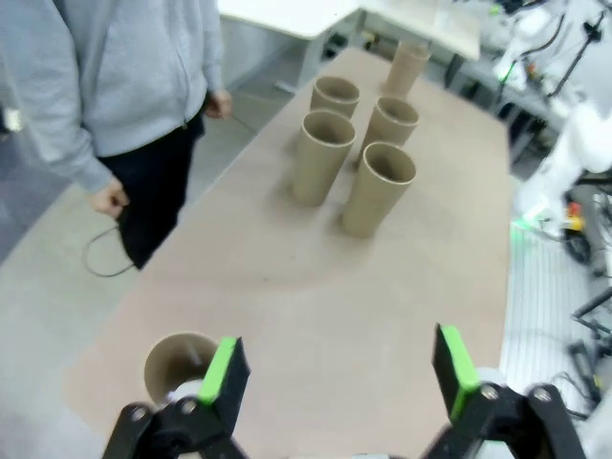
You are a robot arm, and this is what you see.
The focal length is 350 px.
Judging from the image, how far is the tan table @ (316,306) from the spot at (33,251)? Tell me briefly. 1.558 metres or so.
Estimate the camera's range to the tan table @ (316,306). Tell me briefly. 0.520 metres from the camera.
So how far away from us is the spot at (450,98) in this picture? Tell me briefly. Around 1.001 metres.
